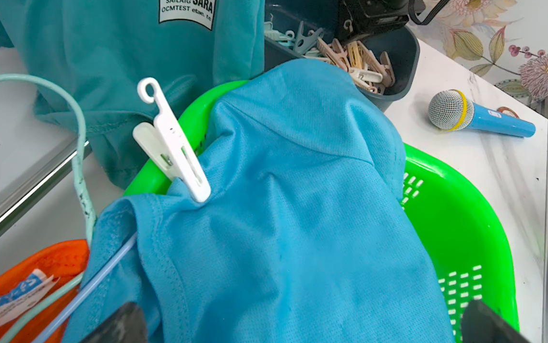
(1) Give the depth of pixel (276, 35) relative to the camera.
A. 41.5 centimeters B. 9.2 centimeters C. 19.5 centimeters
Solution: A. 41.5 centimeters
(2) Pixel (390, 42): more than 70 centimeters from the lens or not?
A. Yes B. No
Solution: B. No
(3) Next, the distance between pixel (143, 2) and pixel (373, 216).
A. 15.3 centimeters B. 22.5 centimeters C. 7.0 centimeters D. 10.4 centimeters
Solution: B. 22.5 centimeters
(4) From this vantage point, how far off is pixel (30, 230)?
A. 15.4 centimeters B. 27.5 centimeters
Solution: B. 27.5 centimeters
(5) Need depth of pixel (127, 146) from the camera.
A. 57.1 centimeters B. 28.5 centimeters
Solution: B. 28.5 centimeters
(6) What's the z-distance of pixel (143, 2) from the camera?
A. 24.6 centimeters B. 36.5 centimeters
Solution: A. 24.6 centimeters
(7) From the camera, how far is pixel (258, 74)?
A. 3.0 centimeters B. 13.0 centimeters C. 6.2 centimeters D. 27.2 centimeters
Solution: D. 27.2 centimeters
